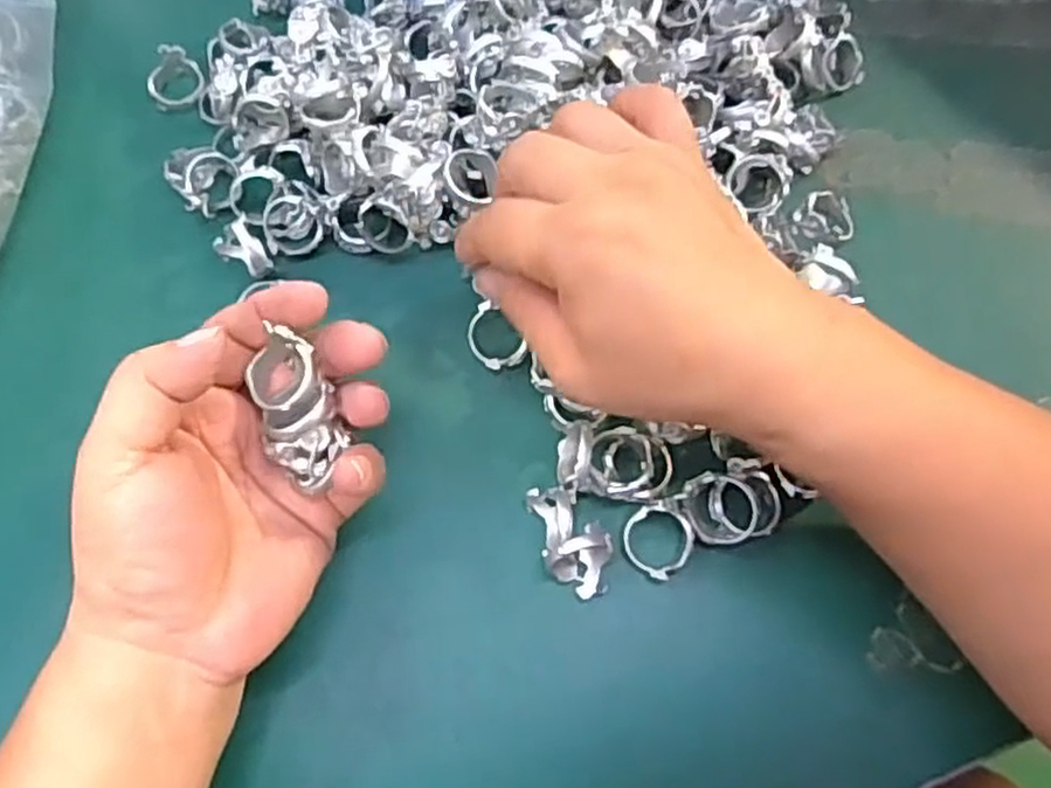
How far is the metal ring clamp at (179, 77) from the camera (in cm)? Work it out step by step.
Edges: (175, 45), (175, 111)
Real size ~ 3.1 cm
Size in the image = 111 - 45 = 66 px
Focal length ~ 830 px
Distance from the camera = focal length * real size / size in the image = 830 * 3.1 / 66 = 39.0 cm
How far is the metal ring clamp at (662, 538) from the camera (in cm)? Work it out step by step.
Edges: (660, 498), (660, 582)
Real size ~ 3.1 cm
Size in the image = 582 - 498 = 84 px
Distance from the camera = focal length * real size / size in the image = 830 * 3.1 / 84 = 30.6 cm
